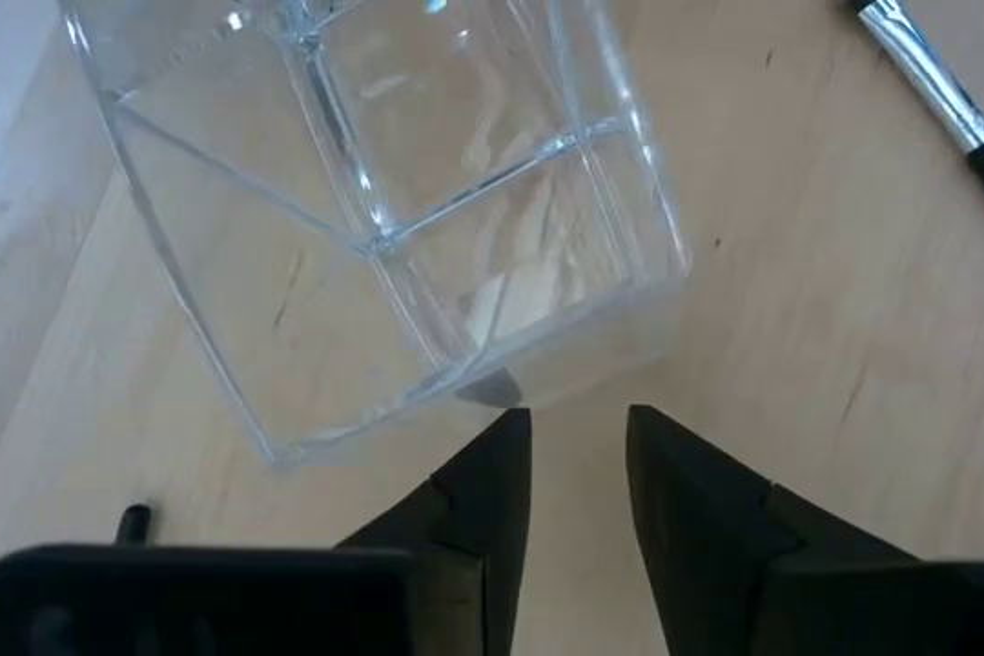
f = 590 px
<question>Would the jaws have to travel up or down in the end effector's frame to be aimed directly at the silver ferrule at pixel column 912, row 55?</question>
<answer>The gripper should go up.</answer>
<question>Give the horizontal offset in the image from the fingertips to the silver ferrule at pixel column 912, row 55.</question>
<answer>My estimate is 8.3 cm to the right.</answer>
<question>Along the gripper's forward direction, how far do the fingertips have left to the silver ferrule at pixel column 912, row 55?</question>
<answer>Still 5.3 cm.</answer>
